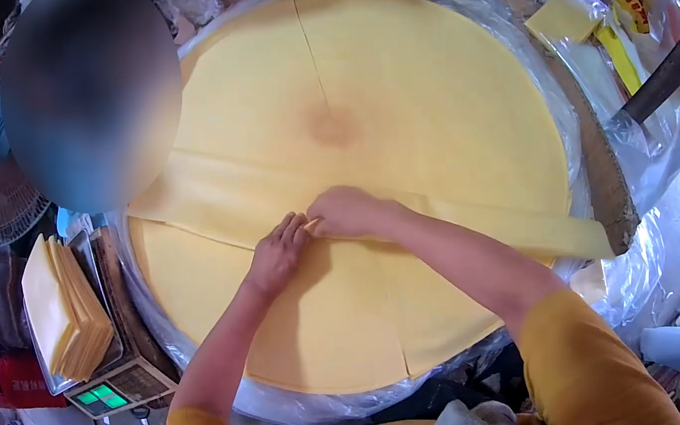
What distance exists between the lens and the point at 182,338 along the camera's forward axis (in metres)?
0.437

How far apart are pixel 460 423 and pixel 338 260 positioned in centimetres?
31.1

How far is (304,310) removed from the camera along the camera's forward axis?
0.445 m

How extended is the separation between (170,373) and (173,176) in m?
0.353

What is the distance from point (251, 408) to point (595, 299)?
84.7cm

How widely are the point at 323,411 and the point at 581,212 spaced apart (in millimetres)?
548

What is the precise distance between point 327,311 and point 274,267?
0.364 feet

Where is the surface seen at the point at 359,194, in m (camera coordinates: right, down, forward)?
(0.025, -0.023, 0.395)

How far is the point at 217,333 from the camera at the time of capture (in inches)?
13.85

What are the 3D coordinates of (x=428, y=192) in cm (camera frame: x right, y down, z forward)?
(14.4, -3.2, 48.4)

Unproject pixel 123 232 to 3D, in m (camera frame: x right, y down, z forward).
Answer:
(-0.402, 0.039, 0.463)

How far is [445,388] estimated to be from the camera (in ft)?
1.289

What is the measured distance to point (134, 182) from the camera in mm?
504

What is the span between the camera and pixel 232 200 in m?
0.497

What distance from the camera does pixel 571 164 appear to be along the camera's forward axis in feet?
1.446

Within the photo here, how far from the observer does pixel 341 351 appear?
16.84 inches

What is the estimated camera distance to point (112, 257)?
1.376ft
